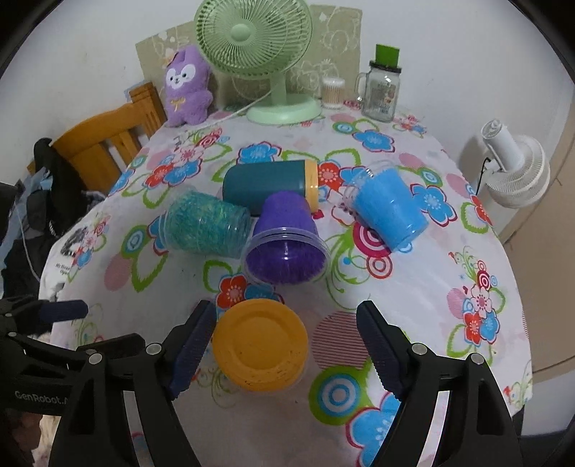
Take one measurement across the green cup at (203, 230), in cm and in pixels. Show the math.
True size ≈ 6.1 cm
Endpoints: (199, 254), (211, 195)
Apparent size = √((211 − 199)² + (254 − 195)²) = 60 px
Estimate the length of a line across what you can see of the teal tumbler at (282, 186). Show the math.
True size ≈ 10.6 cm
Endpoints: (222, 190), (318, 185)
Apparent size = √((318 − 222)² + (190 − 185)²) = 96 px
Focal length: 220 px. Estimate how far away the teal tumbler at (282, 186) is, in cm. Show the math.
Depth = focal length × true size / apparent size = 220 × 10.6 / 96 = 24.3 cm
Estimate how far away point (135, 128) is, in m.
0.52
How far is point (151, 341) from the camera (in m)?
0.19
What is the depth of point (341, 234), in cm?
24.8
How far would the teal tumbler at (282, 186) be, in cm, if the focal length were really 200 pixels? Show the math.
Depth = focal length × true size / apparent size = 200 × 10.6 / 96 = 22.1 cm
